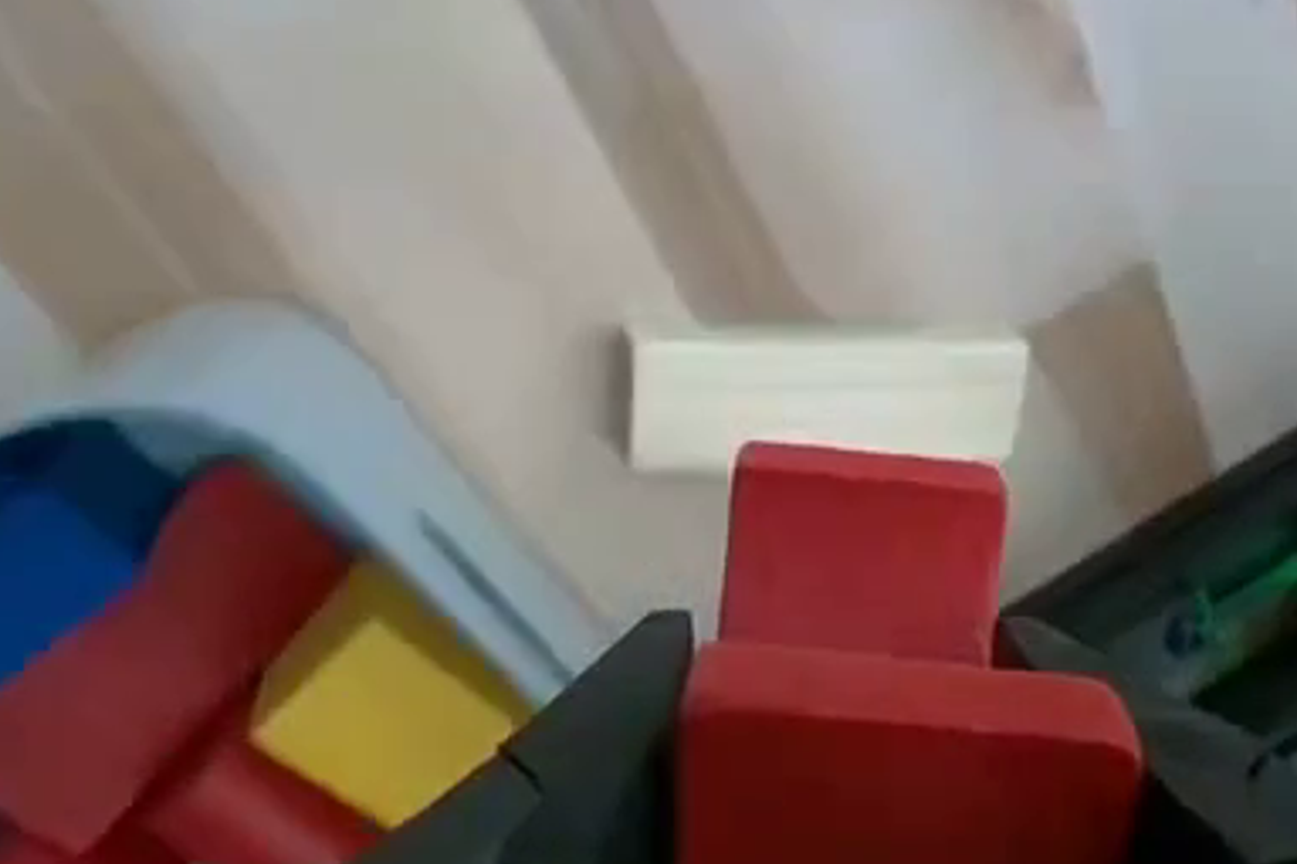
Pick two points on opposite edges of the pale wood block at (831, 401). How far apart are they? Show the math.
True span ≈ 7.8 cm
Edge pixels: (634, 401), (1021, 401)
Apparent span = 1021 - 634 = 387 px
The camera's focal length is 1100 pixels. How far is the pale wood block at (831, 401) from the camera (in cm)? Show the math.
Depth = focal length · true span / apparent span = 1100 · 7.8 / 387 = 22.2 cm
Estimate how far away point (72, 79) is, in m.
0.165
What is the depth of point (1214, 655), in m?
0.245
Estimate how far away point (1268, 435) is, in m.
0.253
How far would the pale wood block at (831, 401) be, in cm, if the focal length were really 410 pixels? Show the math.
Depth = focal length · true span / apparent span = 410 · 7.8 / 387 = 8.3 cm
